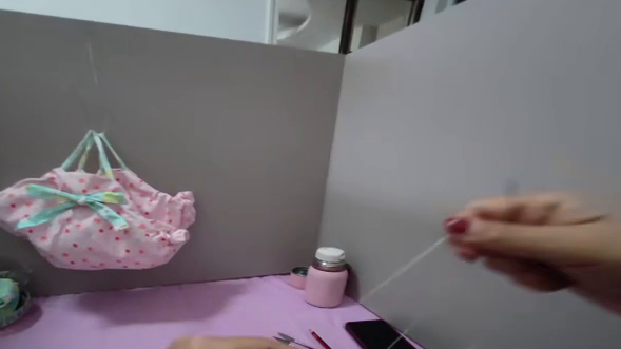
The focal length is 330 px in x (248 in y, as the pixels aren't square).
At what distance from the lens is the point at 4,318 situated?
385 mm

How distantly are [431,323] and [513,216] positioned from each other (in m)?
0.471

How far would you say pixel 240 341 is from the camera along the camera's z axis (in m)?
0.161

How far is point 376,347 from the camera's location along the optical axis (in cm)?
46.5

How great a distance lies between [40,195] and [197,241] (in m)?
0.343

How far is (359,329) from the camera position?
51.8cm

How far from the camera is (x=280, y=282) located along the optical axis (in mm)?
695

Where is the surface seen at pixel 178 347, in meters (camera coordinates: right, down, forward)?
(-0.074, 0.127, 0.150)

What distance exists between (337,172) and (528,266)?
58.2 centimetres

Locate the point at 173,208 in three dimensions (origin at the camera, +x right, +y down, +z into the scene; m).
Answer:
(-0.237, 0.073, 0.549)

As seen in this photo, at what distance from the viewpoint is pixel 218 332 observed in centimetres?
46.7

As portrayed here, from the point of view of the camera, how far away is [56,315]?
45.7 cm

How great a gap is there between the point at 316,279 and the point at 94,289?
0.478 meters

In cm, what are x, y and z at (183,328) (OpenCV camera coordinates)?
(-21.4, 33.9, 46.7)

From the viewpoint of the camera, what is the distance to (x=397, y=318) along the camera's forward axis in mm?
558

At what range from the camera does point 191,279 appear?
2.214 feet
